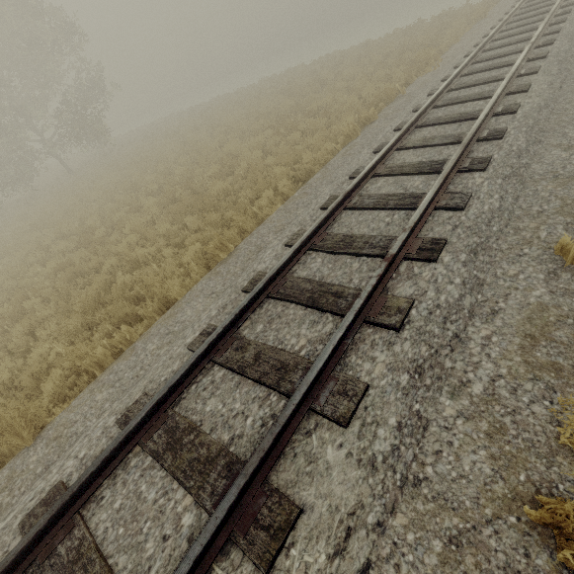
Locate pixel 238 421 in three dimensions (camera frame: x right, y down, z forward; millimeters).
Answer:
(-514, 1412, 3248)

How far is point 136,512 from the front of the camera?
9.31ft

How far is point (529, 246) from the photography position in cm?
404

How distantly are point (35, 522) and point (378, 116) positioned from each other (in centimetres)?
1205

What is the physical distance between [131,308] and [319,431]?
16.7 ft

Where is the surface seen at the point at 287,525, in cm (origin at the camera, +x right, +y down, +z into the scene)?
(0, 182, 235)

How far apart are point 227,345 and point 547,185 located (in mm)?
5174

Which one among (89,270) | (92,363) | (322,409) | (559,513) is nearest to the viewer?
(559,513)

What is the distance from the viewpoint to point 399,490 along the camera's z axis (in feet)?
8.13

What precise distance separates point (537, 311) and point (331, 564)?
3049mm

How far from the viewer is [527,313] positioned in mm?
3342

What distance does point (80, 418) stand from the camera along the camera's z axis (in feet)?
13.9

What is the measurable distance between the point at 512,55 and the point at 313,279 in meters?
10.4

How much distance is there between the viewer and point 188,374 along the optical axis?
383 centimetres

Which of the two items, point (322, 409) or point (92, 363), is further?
point (92, 363)

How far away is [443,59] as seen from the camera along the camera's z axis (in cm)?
1291

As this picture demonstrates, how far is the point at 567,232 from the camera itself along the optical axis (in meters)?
4.02

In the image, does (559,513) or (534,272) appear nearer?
(559,513)

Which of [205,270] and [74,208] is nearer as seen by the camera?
[205,270]

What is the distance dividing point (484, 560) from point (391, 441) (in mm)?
894

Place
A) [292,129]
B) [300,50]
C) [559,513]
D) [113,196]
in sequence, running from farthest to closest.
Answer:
[300,50], [113,196], [292,129], [559,513]
